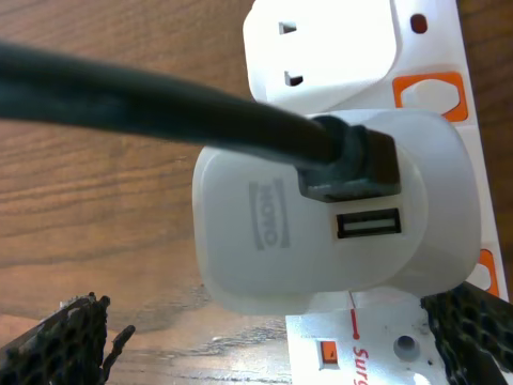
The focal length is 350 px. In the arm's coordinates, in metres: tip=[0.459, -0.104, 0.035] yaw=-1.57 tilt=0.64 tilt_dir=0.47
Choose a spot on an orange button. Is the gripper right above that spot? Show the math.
Orange button: at (410, 79)
Spot straight below the gripper: (253, 318)
Offset right in the image ≈ 0.045 m
Offset up in the image ≈ 0.070 m
Image right, in the arm's axes = (cos(yaw), sin(yaw)) = (cos(-1.57), sin(-1.57)) = (0.001, -1.000)
Image up, in the arm's axes = (-sin(yaw), cos(yaw)) = (1.000, 0.001)
Move = offset right * image right + offset up * image up = 0.045 * (0.001, -1.000) + 0.070 * (1.000, 0.001) = (0.070, -0.045) m
Goal = tip + move = (0.459, -0.104) + (0.070, -0.045) = (0.529, -0.149) m
Length of the move = sqrt(0.070^2 + (-0.045)^2) = 0.083 m
Lined up (within 0.02 m)? 0.083 >= 0.02, so no
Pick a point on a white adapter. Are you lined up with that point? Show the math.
White adapter: at (294, 250)
Spot straight below the gripper: (253, 318)
Offset right in the image ≈ 0.015 m
Offset up in the image ≈ 0.019 m
Image right, in the arm's axes = (cos(yaw), sin(yaw)) = (cos(-1.57), sin(-1.57)) = (0.001, -1.000)
Image up, in the arm's axes = (-sin(yaw), cos(yaw)) = (1.000, 0.001)
Move = offset right * image right + offset up * image up = 0.015 * (0.001, -1.000) + 0.019 * (1.000, 0.001) = (0.019, -0.015) m
Goal = tip + move = (0.459, -0.104) + (0.019, -0.015) = (0.478, -0.119) m
Length of the move = sqrt(0.019^2 + (-0.015)^2) = 0.024 m
Lined up (within 0.02 m)? 0.024 >= 0.02, so no
